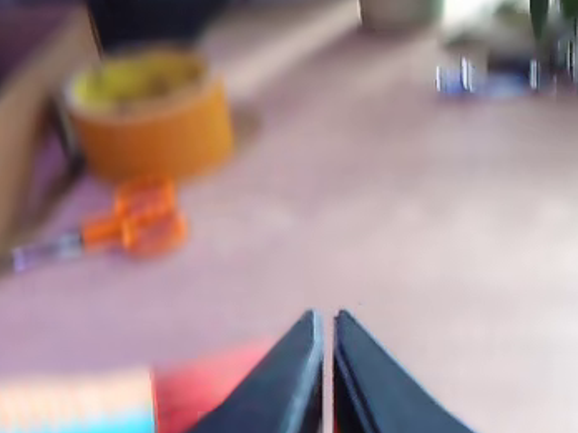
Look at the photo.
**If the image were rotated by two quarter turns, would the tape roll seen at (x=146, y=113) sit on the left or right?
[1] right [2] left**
[1]

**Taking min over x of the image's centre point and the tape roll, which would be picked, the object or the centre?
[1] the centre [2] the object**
[2]

